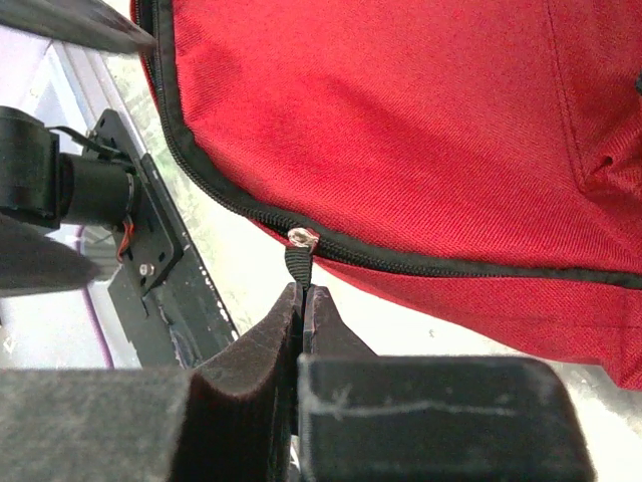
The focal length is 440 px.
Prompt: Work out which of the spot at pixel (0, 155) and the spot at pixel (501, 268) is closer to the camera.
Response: The spot at pixel (501, 268) is nearer the lens.

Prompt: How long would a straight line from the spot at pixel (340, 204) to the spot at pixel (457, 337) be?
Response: About 12.0 centimetres, straight-line.

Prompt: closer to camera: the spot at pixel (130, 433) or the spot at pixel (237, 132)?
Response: Should be the spot at pixel (130, 433).

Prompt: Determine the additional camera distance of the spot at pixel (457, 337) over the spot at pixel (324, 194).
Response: It's 7.3 centimetres deeper.

